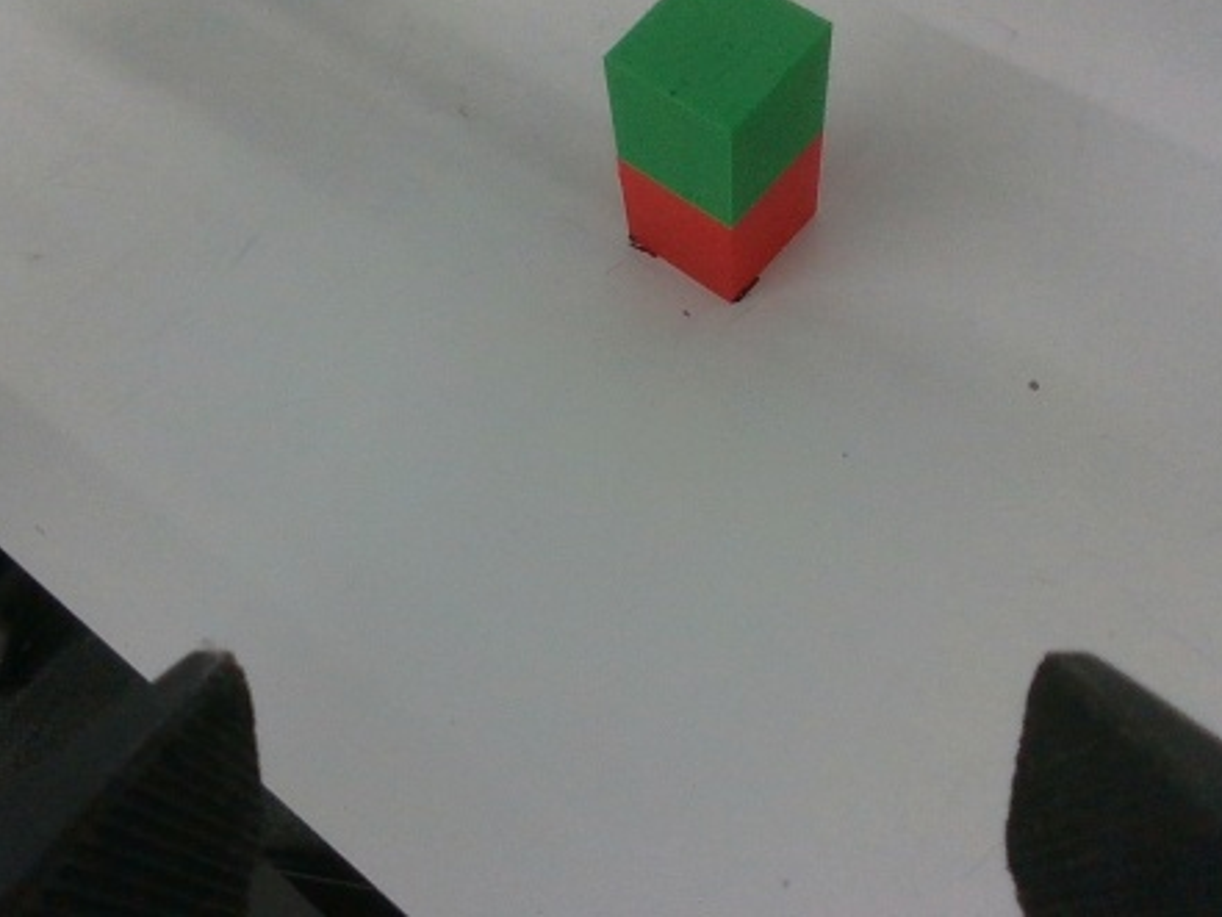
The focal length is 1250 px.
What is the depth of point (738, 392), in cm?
44.4
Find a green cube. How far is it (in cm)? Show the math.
Pixel: (716, 67)
Edges: (642, 170), (796, 3)
Apparent size = √((796 − 642)² + (170 − 3)²) = 227 px
Real size ≈ 7.1 cm
Depth = focal length × real size ÷ apparent size = 1250 × 7.1 ÷ 227 = 39.1 cm
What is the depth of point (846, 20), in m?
0.503
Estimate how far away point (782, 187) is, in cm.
42.5
